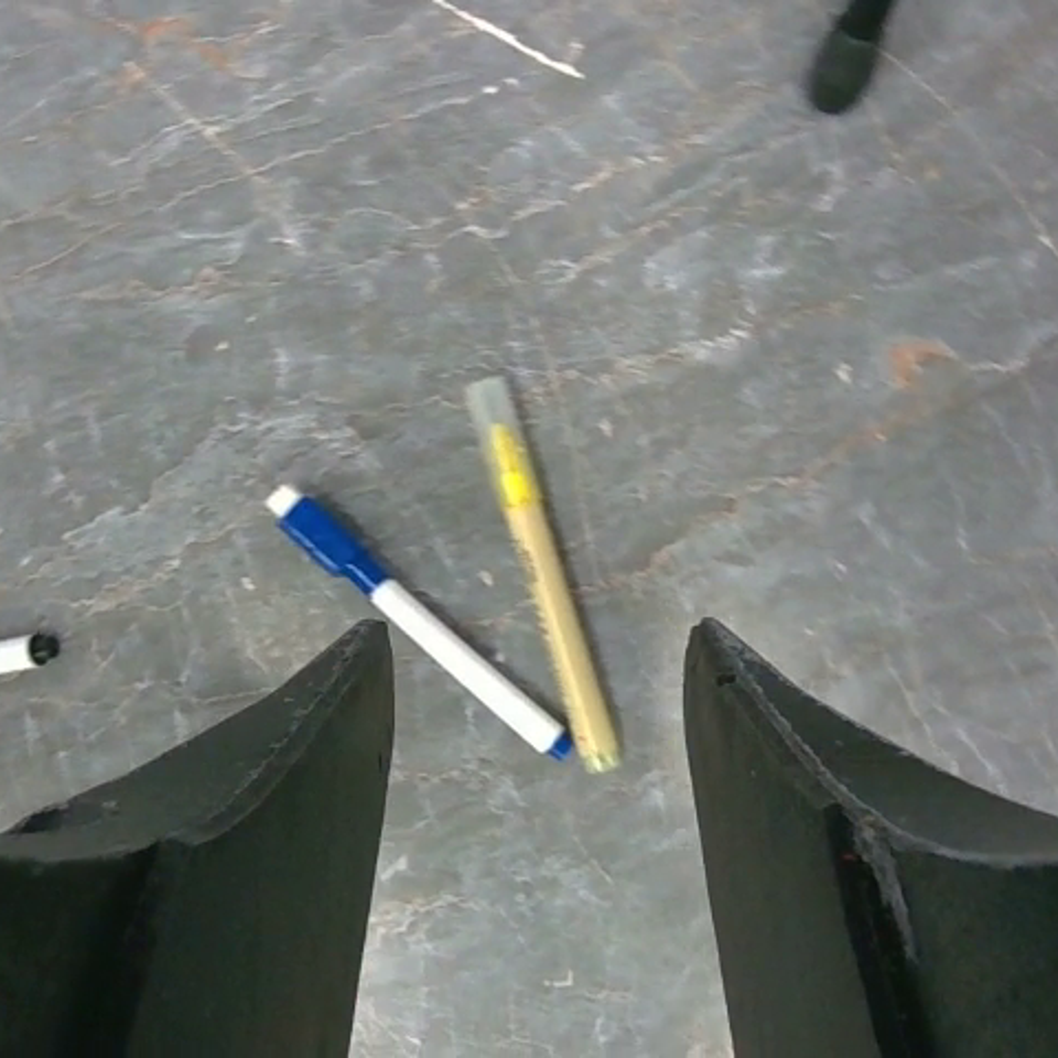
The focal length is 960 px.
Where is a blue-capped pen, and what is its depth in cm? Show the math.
Pixel: (309, 523)
Opposite edges: (274, 493), (564, 758)
Apparent size = √((564 - 274)² + (758 - 493)²) = 393 px
Physical size ≈ 11.5 cm
Distance from the camera = focal length · physical size / apparent size = 960 · 11.5 / 393 = 28.1 cm
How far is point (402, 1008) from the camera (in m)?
0.281
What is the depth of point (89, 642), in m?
0.292
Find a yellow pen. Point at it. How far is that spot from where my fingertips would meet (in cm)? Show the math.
Where the fingertips would meet: pixel (538, 639), depth ≈ 15.0 cm
Yellow pen: pixel (492, 406), depth ≈ 28.2 cm
Forward = object depth - fingertip depth = 28.2 - 15.0 = 13.2 cm
Right of the fingertips ≈ -1.5 cm
Down from the fingertips ≈ -5.4 cm
Distance = √(forward² + right² + down²) = √(13.2² + (-1.5)² + (-5.4)²) = 14.3 cm
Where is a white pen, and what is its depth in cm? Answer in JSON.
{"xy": [25, 651], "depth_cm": 28.7}
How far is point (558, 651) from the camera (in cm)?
27.5
